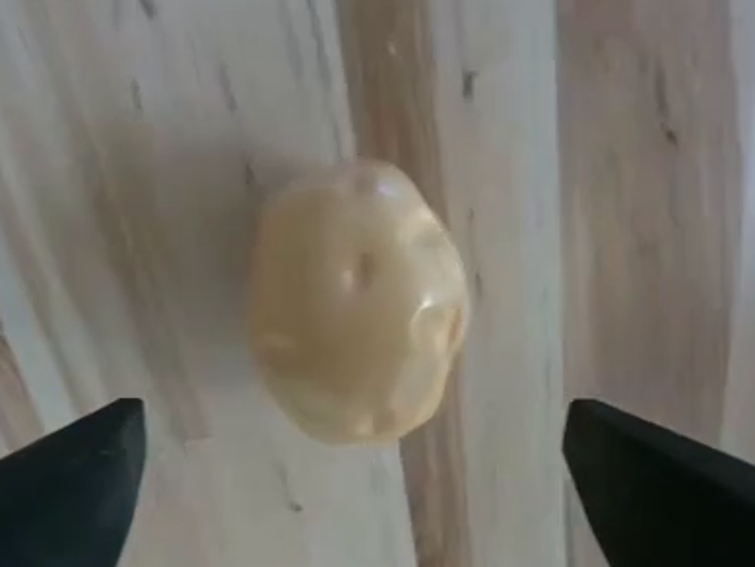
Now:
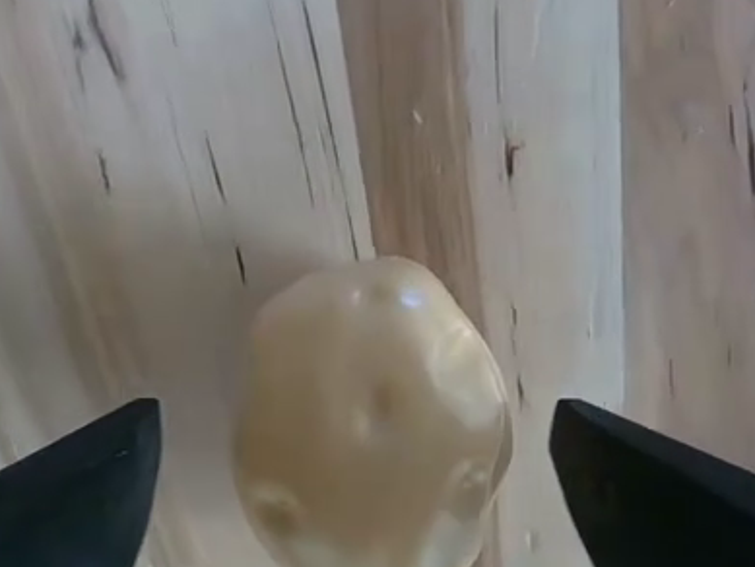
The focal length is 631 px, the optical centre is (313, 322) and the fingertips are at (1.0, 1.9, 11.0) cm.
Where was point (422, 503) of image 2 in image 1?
[394, 350]
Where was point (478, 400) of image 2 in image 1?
[440, 271]
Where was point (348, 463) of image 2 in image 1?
[337, 320]
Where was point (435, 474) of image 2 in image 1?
[404, 325]
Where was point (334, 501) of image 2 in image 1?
[327, 353]
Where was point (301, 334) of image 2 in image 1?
[297, 220]
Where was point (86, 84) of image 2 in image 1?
[121, 22]
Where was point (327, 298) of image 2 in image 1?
[319, 190]
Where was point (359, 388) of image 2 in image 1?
[345, 257]
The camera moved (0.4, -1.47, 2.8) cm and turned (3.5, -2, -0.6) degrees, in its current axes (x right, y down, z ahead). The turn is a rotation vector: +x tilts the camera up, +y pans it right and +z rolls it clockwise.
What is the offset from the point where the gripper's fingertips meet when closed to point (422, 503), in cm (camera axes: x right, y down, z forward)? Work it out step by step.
Same point in image 1: (394, 350)
Lens distortion: small
Corrected for the turn = (394, 350) rotated by (-3.5, 2, 0.6) degrees = (416, 390)
Parallax in y = 390 - 503 = -113 px
Pixels from centre = 390 - 322 = 68 px
Depth = (focal length * move down - pixels from centre * move ahead) / parallax = (631 * (-1.47) - 68 * 2.8) / (-113) = (-927.57 - 190.4) / (-113) = -1117.97 / (-113) = 9.9 cm
Right of the camera = (x - centre x) * depth / focal length = (422 - 313) * 9.9 / 631 = 1.7 cm
Down from the camera = (y - centre y) * depth / focal length = (503 - 322) * 9.9 / 631 = 2.8 cm
From the fingertips = (right, down, depth) - fingertips = (1.7, 2.8, 9.9) - (1.0, 1.9, 11.0) = (0.7, 0.9, -1.1) cm
Between the fingers? yes
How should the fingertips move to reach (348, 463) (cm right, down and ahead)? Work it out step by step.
Same point in image 1: (337, 320)
Lens distortion: small
Corrected for the turn = (337, 320) rotated by (-3.5, 2, 0.6) degrees = (359, 359)
Parallax in y = 359 - 463 = -104 px
Pixels from centre = 359 - 322 = 37 px
Depth = (focal length * move down - pixels from centre * move ahead) / parallax = (631 * (-1.47) - 37 * 2.8) / (-104) = (-927.57 - 103.6) / (-104) = -1031.17 / (-104) = 9.9 cm
Right of the camera = (x - centre x) * depth / focal length = (348 - 313) * 9.9 / 631 = 0.5 cm
Down from the camera = (y - centre y) * depth / focal length = (463 - 322) * 9.9 / 631 = 2.2 cm
From the fingertips = (right, down, depth) - fingertips = (0.5, 2.2, 9.9) - (1.0, 1.9, 11.0) = (-0.5, 0.3, -1.1) cm
Between the fingers? yes
